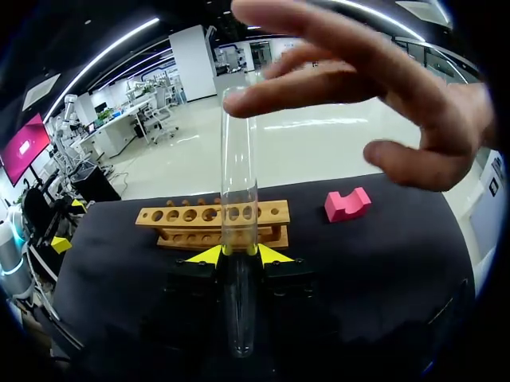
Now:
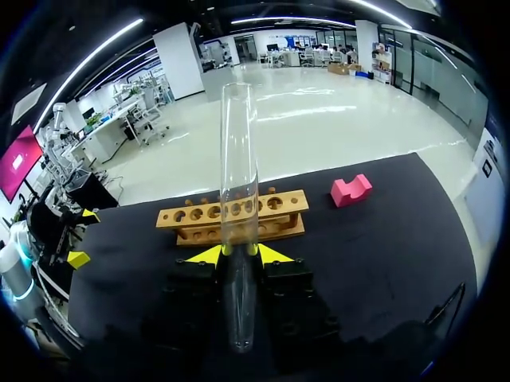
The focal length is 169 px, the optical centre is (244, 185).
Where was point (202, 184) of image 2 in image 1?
[205, 186]
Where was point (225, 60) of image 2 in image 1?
[240, 65]
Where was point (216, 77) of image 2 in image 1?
[228, 82]
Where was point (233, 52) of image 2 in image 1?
[248, 57]
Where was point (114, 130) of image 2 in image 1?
[124, 126]
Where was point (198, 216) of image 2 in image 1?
[175, 218]
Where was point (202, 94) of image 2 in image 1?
[214, 97]
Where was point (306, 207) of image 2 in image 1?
[287, 220]
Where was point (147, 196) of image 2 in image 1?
[150, 194]
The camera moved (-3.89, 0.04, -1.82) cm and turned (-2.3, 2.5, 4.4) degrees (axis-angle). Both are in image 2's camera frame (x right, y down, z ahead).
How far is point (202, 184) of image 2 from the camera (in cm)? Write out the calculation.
Same point in image 1: (205, 186)
Lens distortion: small
Corrected for the turn = (205, 186) rotated by (2.3, -2.5, -4.4) degrees = (197, 183)
Disparity in x = 197 − 202 = -5 px, too small to triangulate
Depth by eye ≈ 162.3 cm
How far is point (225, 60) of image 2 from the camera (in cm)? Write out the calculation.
Same point in image 1: (240, 65)
Lens distortion: too large to triangulate
Depth by eye ≈ 467.0 cm
